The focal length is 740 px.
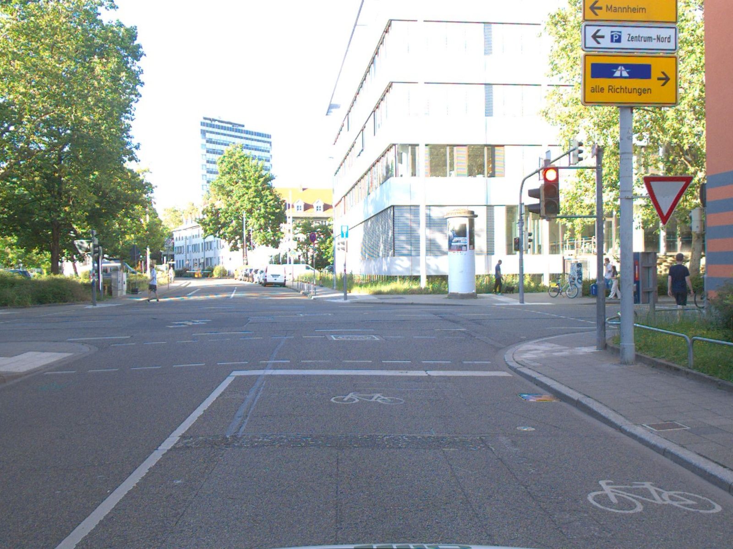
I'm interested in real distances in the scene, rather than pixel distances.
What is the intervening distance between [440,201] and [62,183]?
22924mm

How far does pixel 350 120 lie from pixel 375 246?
73.5ft

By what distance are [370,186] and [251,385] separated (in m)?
50.0

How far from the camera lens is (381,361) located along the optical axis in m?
12.5

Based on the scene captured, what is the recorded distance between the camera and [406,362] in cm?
1275

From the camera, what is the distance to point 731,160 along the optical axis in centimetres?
1633

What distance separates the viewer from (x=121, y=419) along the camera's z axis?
26.1ft

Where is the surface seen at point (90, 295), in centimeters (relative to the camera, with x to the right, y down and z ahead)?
(-1409, 102, 3799)

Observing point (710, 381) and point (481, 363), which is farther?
point (481, 363)

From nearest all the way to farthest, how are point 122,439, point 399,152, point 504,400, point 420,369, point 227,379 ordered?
point 122,439, point 504,400, point 227,379, point 420,369, point 399,152

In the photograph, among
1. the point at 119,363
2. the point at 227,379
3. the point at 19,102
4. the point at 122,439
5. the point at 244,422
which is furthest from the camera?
the point at 19,102

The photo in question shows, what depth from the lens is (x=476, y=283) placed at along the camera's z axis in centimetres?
3655

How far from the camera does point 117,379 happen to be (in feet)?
37.0

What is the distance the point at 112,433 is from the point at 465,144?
4225cm

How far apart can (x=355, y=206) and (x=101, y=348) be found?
185ft

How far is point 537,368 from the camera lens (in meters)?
11.5

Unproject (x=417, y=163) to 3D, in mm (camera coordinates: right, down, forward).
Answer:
(3247, -6791, 47368)

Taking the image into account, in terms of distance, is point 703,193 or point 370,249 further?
point 370,249

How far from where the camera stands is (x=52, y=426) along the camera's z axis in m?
7.96

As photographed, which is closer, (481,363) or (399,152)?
(481,363)

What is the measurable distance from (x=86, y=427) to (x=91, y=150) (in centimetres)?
2942

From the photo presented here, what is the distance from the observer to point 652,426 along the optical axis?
7.40m

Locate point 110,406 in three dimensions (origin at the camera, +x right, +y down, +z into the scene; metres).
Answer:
(-3.04, 1.50, 8.81)
